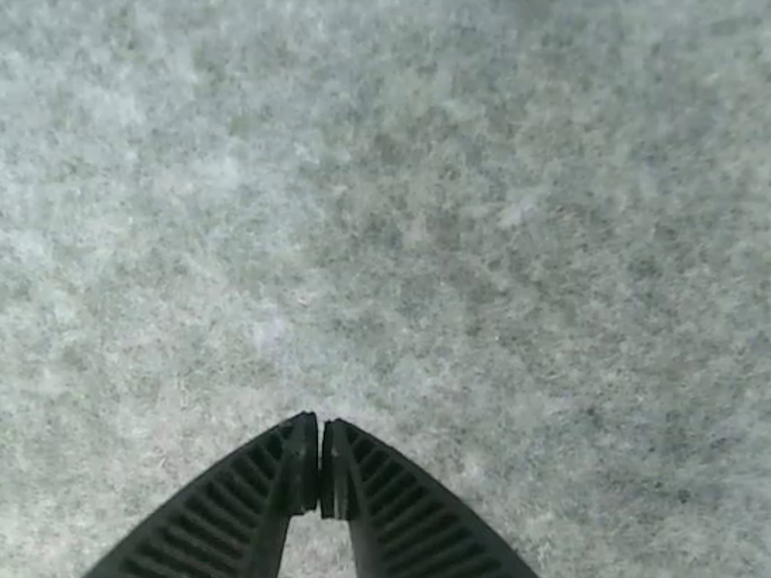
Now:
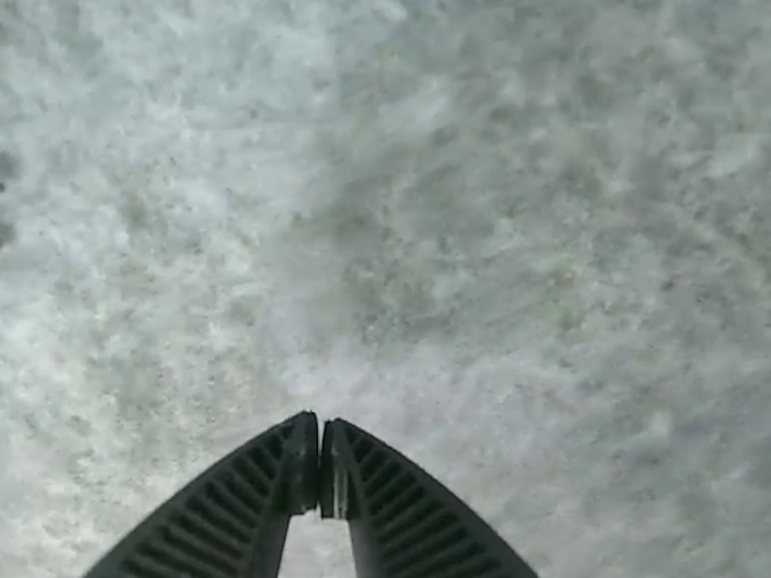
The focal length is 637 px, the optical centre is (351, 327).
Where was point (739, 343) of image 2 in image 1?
[541, 394]
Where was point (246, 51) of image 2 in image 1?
[62, 118]
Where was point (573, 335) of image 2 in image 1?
[388, 386]
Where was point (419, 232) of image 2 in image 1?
[237, 289]
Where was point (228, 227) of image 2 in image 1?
[53, 283]
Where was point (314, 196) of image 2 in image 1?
[134, 254]
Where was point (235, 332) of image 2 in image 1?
[64, 385]
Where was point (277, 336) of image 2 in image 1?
[106, 389]
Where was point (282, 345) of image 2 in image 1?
[111, 397]
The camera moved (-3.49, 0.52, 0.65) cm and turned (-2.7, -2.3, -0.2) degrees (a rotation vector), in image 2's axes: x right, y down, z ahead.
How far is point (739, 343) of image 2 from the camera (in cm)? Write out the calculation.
Same point in image 1: (541, 394)
Lens distortion: small
Without the rotation = (541, 394) rotated by (2.7, 2.3, 0.2) degrees = (568, 365)
Disparity in x = 568 - 739 = -171 px
Pixels from centre = 568 - 351 = 217 px
Depth = (focal length · move right - pixels from centre · move ahead) / disparity = (637 · (-3.49) - 217 · 0.65) / (-171) = (-2223.13 - 141.05) / (-171) = -2364.18 / (-171) = 13.8 cm
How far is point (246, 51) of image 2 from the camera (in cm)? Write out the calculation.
Same point in image 1: (62, 118)
Lens distortion: small
Without the rotation = (62, 118) rotated by (2.7, 2.3, 0.2) degrees = (89, 87)
Disparity in x = 89 - 246 = -157 px
Pixels from centre = 89 - 351 = -262 px
Depth = (focal length · move right - pixels from centre · move ahead) / disparity = (637 · (-3.49) - (-262) · 0.65) / (-157) = (-2223.13 - (-170.3)) / (-157) = -2052.83 / (-157) = 13.1 cm
